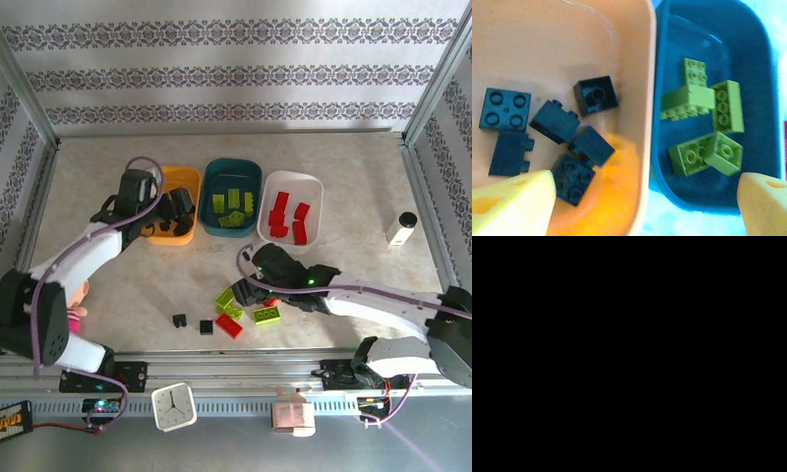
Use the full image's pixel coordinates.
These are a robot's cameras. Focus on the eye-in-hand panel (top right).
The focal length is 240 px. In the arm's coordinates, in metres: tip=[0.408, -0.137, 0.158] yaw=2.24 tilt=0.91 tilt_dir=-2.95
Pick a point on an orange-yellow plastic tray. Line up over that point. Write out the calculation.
Orange-yellow plastic tray: at (545, 28)
Spot straight below the gripper: (569, 179)
Error right in the picture ~ -0.033 m
Error up in the picture ~ 0.139 m
Picture right, in the arm's axes = (cos(yaw), sin(yaw)) = (cos(2.24), sin(2.24)) = (-0.620, 0.784)
Picture up, in the arm's axes = (-sin(yaw), cos(yaw)) = (-0.784, -0.620)
Move = error right * picture right + error up * picture up = -0.033 * (-0.620, 0.784) + 0.139 * (-0.784, -0.620) = (-0.089, -0.112) m
New position = tip + move = (0.408, -0.137) + (-0.089, -0.112) = (0.319, -0.249) m
Length of the move = sqrt((-0.089)**2 + (-0.112)**2) = 0.143 m
Lined up before the move (within 0.02 m)? 0.143 >= 0.02, so no
